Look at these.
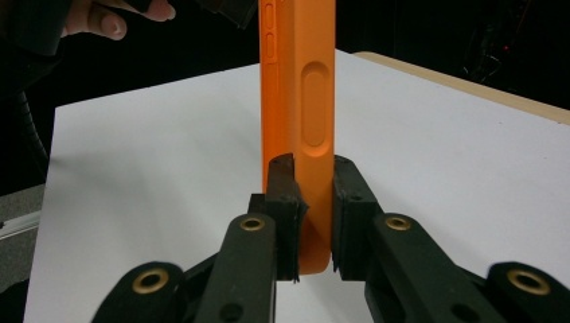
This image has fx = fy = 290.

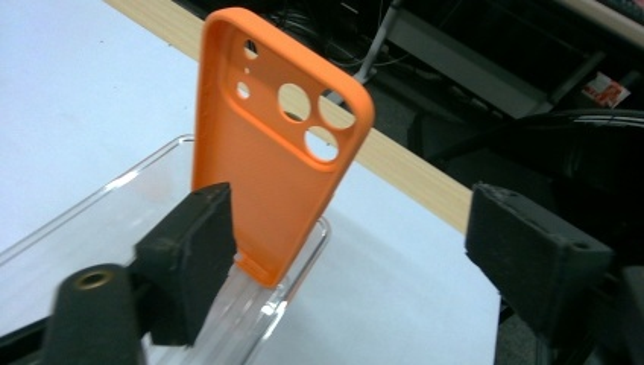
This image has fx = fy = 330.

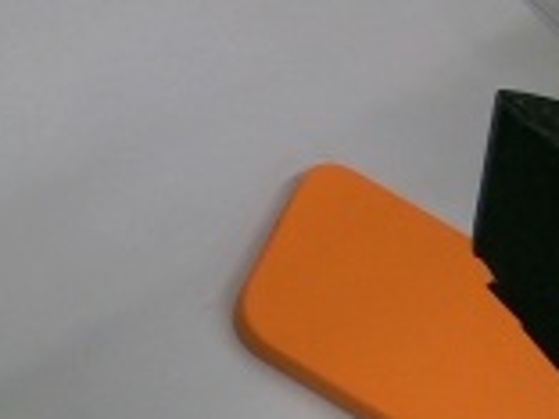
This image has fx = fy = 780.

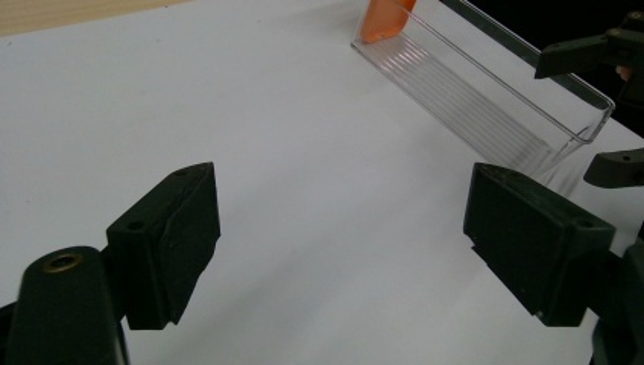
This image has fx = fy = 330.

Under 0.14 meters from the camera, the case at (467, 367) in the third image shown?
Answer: no
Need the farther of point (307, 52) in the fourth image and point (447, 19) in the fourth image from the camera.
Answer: point (447, 19) in the fourth image
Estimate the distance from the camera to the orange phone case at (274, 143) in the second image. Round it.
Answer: ~0.15 meters
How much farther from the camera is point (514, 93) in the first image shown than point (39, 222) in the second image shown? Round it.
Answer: 1.49 meters
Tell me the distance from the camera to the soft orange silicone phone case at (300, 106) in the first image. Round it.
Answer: ~0.08 meters
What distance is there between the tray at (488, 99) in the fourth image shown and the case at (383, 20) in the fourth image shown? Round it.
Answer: ~0.16 meters
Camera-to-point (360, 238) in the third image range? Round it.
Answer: ~0.26 meters
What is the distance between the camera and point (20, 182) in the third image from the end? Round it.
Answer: ~0.21 meters
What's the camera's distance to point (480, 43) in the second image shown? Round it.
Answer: ~1.54 meters
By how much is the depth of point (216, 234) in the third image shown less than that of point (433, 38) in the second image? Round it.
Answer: 1.19 meters
